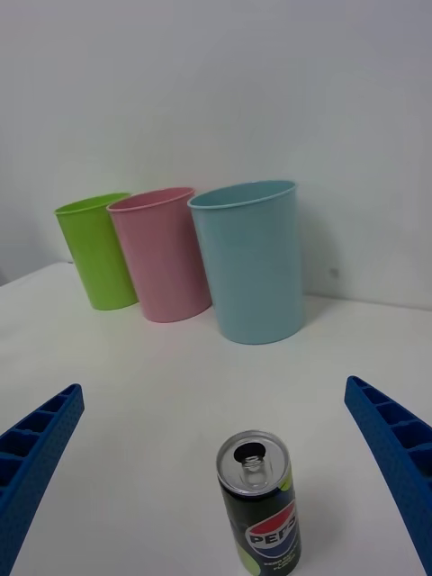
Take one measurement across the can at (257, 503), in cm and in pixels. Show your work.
Physical size ≈ 4.8 cm
Edge pixels: (226, 508), (294, 499)
Apparent size = √((294 − 226)² + (508 − 499)²) = 69 px
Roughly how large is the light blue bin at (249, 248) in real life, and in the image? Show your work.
Physical size ≈ 26.7 cm
Edge pixels: (241, 183), (251, 343)
Apparent size = √((251 − 241)² + (343 − 183)²) = 160 px
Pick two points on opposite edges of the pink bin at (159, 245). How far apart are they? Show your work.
Physical size ≈ 26.9 cm
Edge pixels: (149, 191), (173, 320)
Apparent size = √((173 − 149)² + (320 − 191)²) = 131 px
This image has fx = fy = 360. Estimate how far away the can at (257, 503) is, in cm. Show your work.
Depth = focal length × physical size ÷ apparent size = 360 × 4.8 ÷ 69 = 25.0 cm
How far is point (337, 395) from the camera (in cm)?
42.1
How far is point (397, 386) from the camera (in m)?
0.416
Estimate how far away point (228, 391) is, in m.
0.464
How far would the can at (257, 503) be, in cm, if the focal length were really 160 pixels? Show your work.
Depth = focal length × physical size ÷ apparent size = 160 × 4.8 ÷ 69 = 11.1 cm
